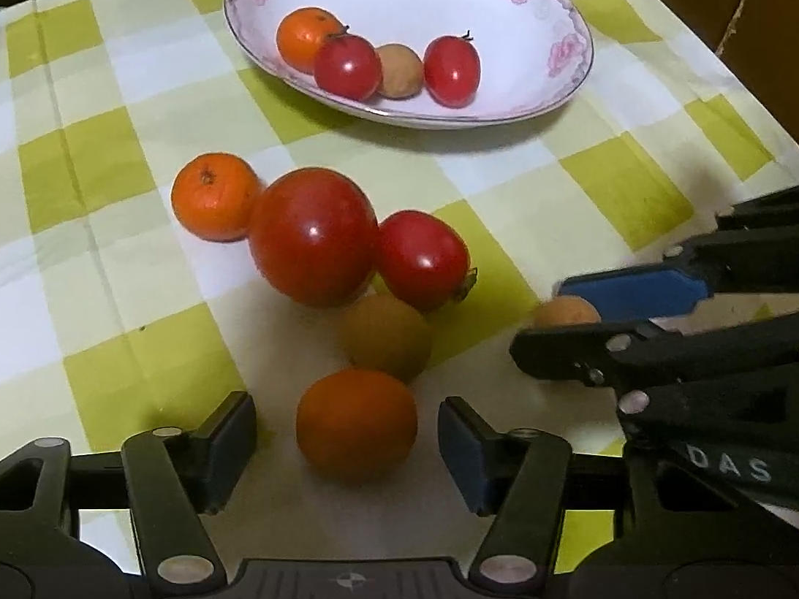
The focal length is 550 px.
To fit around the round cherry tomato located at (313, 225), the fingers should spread 4.1 cm.
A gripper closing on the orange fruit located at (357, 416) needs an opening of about 3.4 cm.
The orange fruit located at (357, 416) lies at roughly 14.4 cm from the camera.
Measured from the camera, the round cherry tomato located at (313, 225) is 16.3 cm away.
